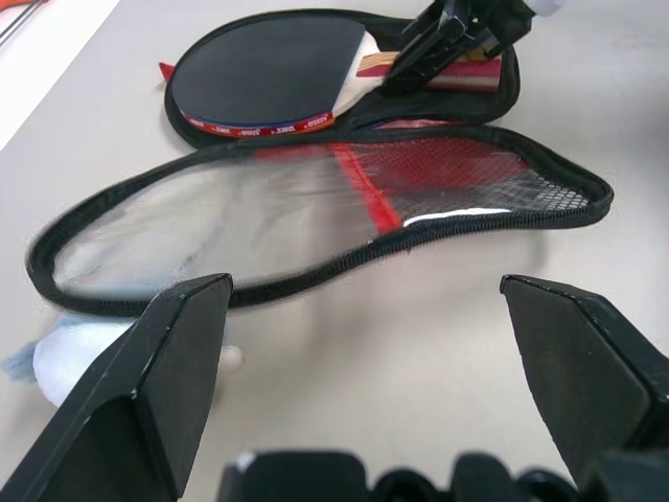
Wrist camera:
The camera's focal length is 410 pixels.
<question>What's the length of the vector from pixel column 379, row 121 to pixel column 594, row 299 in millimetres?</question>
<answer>~220 mm.</answer>
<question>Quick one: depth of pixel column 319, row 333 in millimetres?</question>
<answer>~203 mm.</answer>
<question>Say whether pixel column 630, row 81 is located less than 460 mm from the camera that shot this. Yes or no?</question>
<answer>Yes.</answer>
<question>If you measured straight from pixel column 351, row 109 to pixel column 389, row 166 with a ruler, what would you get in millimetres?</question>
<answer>~71 mm.</answer>
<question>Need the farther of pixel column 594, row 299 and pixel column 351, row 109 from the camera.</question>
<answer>Pixel column 351, row 109.</answer>
